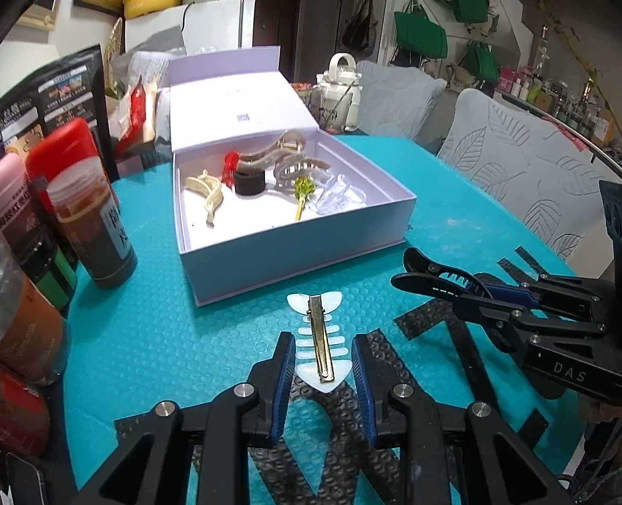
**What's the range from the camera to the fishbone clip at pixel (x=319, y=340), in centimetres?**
About 12.1cm.

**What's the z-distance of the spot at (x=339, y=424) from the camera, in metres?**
About 0.142m.

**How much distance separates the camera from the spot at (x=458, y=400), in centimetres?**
About 15.1cm.

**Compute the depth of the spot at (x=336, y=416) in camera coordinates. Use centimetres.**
About 14.6cm.

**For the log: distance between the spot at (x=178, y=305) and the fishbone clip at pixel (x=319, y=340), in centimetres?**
About 14.3cm.

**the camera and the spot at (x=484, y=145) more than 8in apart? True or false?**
True.

